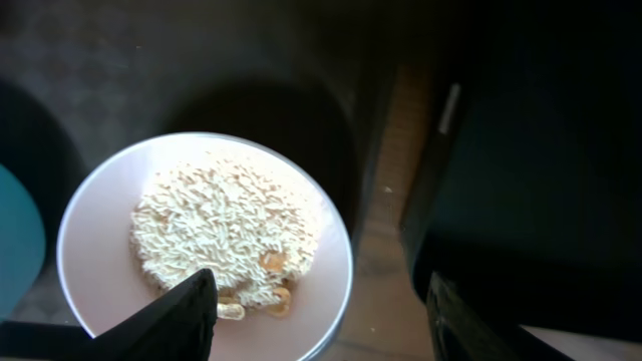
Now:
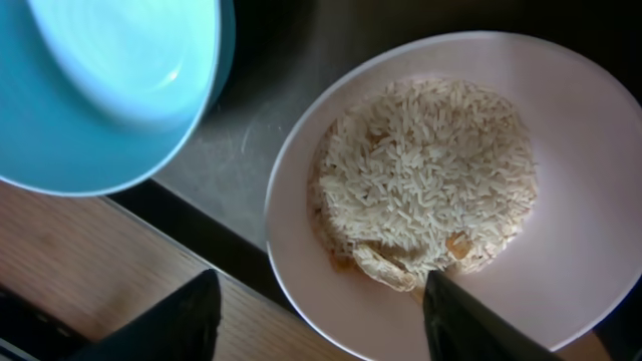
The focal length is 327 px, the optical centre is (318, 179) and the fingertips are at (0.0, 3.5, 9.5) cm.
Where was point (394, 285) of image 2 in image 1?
[235, 316]
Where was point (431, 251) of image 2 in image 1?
[254, 275]
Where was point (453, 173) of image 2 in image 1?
[231, 216]
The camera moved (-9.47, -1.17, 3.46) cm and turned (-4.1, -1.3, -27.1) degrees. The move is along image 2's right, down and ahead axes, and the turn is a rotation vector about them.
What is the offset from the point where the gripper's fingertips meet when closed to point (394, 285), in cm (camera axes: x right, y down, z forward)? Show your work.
Match in image 1: (235, 316)
Lens distortion: small
Corrected for the turn = (235, 316) rotated by (4.1, 1.3, 27.1) degrees = (198, 240)
Parallax in x = 198 - 394 = -196 px
Pixels from centre = 198 - 318 = -120 px
Depth = (focal length * move right - pixels from centre * move ahead) / parallax = (327 * (-9.47) - (-120) * 3.46) / (-196) = (-3096.69 - (-415.2)) / (-196) = -2681.49 / (-196) = 13.7 cm
Right of the camera = (x - centre x) * depth / focal length = (394 - 318) * 13.7 / 327 = 3.2 cm
Down from the camera = (y - centre y) * depth / focal length = (285 - 179) * 13.7 / 327 = 4.4 cm
From the fingertips = (right, down, depth) - fingertips = (3.2, 4.4, 13.7) - (0.0, 3.5, 9.5) = (3.2, 0.9, 4.2) cm
Between the fingers? no
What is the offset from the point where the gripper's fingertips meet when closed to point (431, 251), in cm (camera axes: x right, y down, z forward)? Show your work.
Match in image 1: (254, 275)
Lens distortion: small
Corrected for the turn = (254, 275) rotated by (4.1, 1.3, 27.1) degrees = (232, 214)
Parallax in x = 232 - 431 = -199 px
Pixels from centre = 232 - 318 = -86 px
Depth = (focal length * move right - pixels from centre * move ahead) / parallax = (327 * (-9.47) - (-86) * 3.46) / (-199) = (-3096.69 - (-297.56)) / (-199) = -2799.13 / (-199) = 14.1 cm
Right of the camera = (x - centre x) * depth / focal length = (431 - 318) * 14.1 / 327 = 4.9 cm
Down from the camera = (y - centre y) * depth / focal length = (251 - 179) * 14.1 / 327 = 3.1 cm
From the fingertips = (right, down, depth) - fingertips = (4.9, 3.1, 14.1) - (0.0, 3.5, 9.5) = (4.9, -0.4, 4.6) cm
Between the fingers? no
